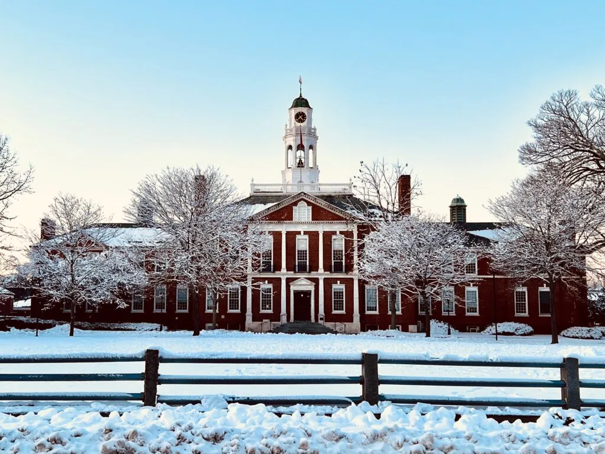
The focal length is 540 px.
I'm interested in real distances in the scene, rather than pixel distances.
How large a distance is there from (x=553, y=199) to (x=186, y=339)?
68.7 ft

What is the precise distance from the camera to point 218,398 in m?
8.52

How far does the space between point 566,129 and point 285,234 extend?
852 inches

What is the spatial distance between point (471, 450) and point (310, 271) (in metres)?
36.6

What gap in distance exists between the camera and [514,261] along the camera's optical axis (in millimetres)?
31062

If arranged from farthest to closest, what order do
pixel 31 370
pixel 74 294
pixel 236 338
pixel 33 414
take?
1. pixel 74 294
2. pixel 236 338
3. pixel 31 370
4. pixel 33 414

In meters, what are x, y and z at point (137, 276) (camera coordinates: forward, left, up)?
(37.19, 11.26, -3.42)

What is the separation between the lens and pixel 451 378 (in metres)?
8.91

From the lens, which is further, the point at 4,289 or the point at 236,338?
the point at 4,289

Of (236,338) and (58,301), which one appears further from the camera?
(58,301)

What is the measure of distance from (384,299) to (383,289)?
1421 millimetres

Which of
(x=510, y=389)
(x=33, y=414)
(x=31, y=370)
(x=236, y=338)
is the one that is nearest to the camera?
(x=33, y=414)

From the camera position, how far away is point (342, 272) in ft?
143

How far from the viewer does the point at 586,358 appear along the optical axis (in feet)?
29.7

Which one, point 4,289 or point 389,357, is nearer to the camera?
point 389,357

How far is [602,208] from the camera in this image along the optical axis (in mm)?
29266

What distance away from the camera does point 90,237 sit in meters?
38.7

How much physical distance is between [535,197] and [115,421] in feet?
91.2

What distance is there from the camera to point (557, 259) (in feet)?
100

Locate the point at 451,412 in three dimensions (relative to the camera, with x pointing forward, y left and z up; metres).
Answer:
(8.27, -2.26, -2.83)

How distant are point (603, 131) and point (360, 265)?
17.3 m

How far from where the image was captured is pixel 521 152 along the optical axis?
1323 inches

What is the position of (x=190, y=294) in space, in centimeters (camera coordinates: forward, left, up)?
(4441, 915, -553)
